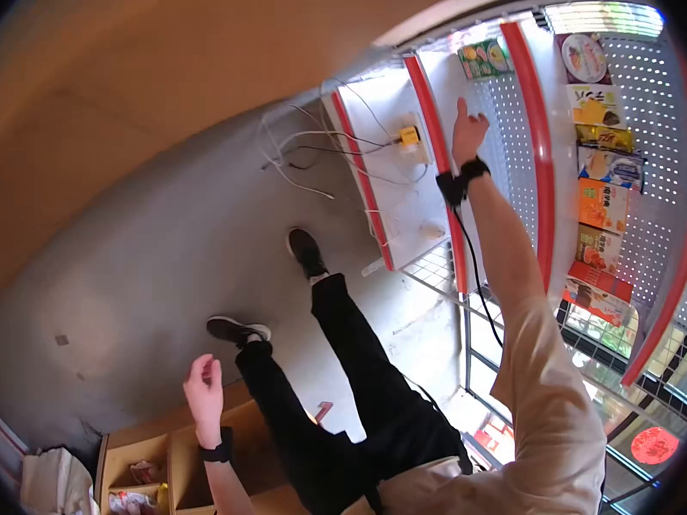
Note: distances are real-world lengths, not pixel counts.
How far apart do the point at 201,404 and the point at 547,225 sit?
69.4 cm

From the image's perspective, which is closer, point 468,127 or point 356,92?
point 468,127

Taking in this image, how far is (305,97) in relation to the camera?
0.81 meters

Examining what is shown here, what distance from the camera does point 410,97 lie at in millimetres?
775

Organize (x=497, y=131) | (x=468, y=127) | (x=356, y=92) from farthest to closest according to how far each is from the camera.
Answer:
(x=356, y=92), (x=497, y=131), (x=468, y=127)

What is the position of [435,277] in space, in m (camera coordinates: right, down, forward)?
(0.335, 0.073, 0.920)

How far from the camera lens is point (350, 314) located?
716mm

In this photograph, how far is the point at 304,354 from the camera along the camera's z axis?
117.6cm

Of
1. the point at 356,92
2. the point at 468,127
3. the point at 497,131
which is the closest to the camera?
the point at 468,127

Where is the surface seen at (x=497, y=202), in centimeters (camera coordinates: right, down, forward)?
(21.6, -7.6, 32.1)

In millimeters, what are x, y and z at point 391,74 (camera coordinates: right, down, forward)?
(176, -638, 756)

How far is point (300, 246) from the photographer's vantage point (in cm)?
95.9

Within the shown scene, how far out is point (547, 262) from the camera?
433 millimetres

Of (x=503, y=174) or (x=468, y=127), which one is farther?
(x=503, y=174)

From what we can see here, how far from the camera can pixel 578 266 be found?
526 millimetres

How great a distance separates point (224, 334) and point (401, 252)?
74.8 centimetres

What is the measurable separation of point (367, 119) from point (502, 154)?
0.44 meters

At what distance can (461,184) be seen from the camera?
1.321 feet

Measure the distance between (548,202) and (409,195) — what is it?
0.59 m

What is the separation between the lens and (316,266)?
3.203ft

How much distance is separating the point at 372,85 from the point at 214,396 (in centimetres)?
93.8

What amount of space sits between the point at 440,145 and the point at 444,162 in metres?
0.04
